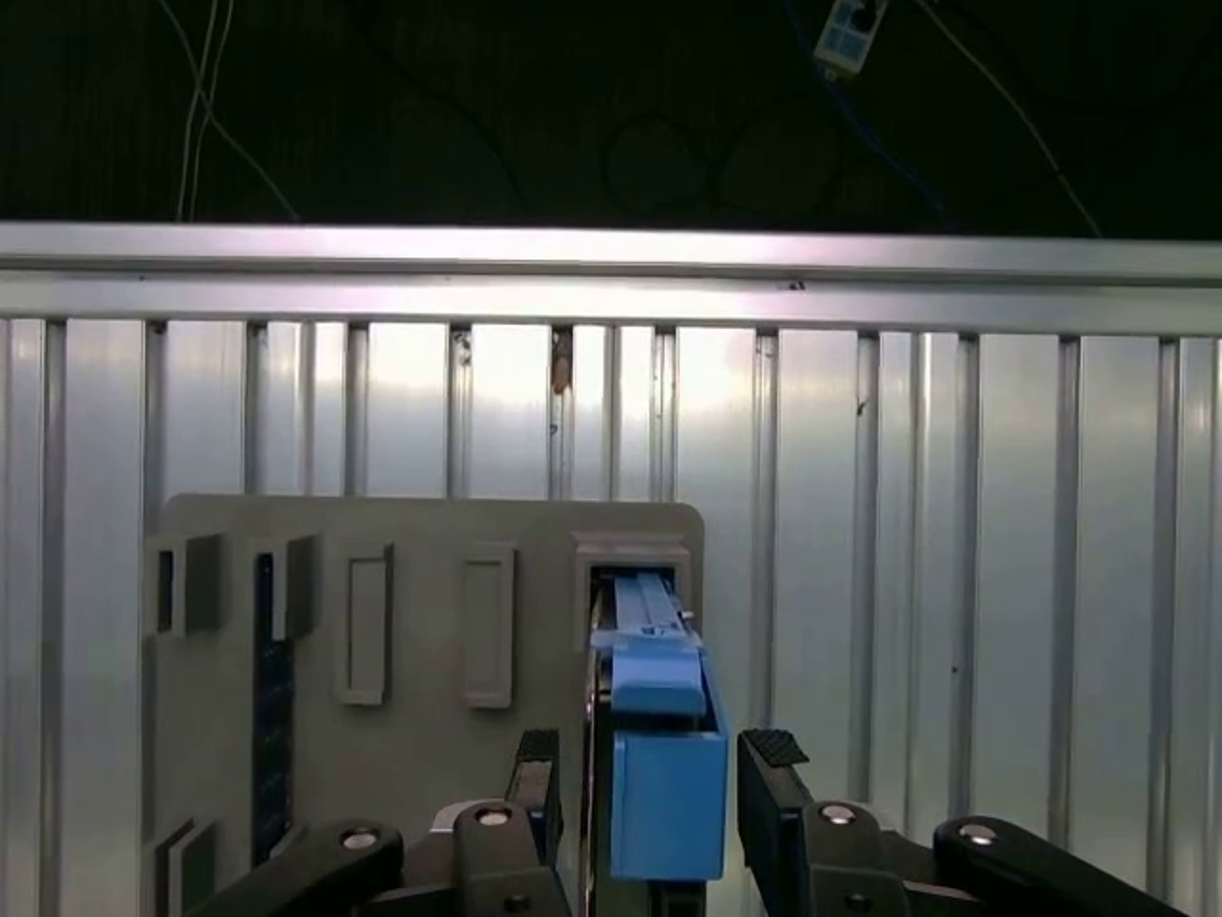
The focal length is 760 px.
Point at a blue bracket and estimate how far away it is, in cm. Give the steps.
Pixel: (669, 763)
Opposite edges: (615, 731), (723, 722)
Apparent size = sqrt((723 - 615)^2 + (731 - 722)^2) = 108 px
Physical size: about 2.1 cm
Depth = focal length * physical size / apparent size = 760 * 2.1 / 108 = 14.8 cm
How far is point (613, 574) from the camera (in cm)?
25.5
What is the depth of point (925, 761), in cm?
29.7
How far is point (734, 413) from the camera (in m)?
0.297
